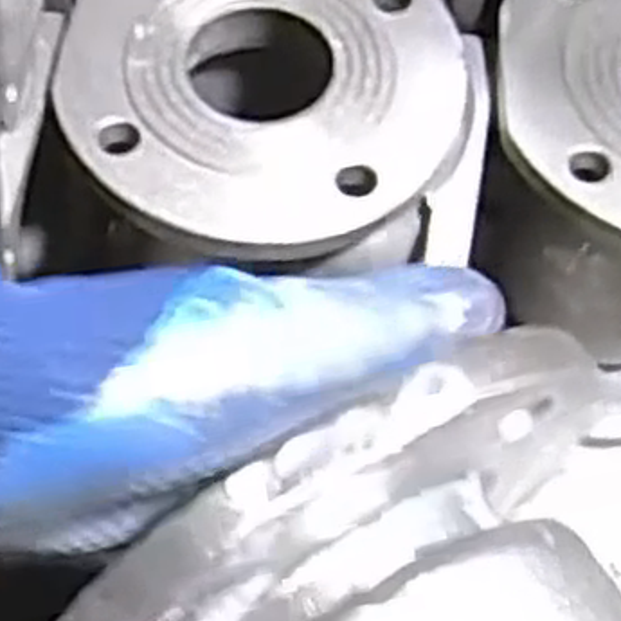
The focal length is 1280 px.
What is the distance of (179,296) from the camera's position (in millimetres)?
259

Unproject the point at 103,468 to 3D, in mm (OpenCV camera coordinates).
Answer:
(-41, 32, 252)

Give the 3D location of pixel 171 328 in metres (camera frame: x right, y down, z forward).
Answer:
(-0.027, 0.004, 0.254)

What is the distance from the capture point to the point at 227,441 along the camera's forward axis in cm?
25.5

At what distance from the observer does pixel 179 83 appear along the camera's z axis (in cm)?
56.8

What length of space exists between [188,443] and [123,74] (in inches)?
13.74

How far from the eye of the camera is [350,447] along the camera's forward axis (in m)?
0.273

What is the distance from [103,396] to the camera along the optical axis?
245 millimetres

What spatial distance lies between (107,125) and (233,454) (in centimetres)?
32.5

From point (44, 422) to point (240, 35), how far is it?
0.394 m

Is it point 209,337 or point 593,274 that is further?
point 593,274

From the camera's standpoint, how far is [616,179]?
0.561m

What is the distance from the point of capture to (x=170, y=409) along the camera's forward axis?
0.818ft

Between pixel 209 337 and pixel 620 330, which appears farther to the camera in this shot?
pixel 620 330

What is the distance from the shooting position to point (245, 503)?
0.872 feet

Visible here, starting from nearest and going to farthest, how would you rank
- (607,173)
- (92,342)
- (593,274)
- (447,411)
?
(92,342) → (447,411) → (607,173) → (593,274)

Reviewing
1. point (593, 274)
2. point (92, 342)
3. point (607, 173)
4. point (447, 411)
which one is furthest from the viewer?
point (593, 274)

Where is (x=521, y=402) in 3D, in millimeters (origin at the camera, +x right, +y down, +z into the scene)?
(50, 22, 309)

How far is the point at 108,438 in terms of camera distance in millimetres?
247

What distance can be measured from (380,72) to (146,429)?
13.92 inches

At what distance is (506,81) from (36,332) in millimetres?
372

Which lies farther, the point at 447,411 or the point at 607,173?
the point at 607,173

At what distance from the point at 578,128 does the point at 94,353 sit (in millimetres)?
366
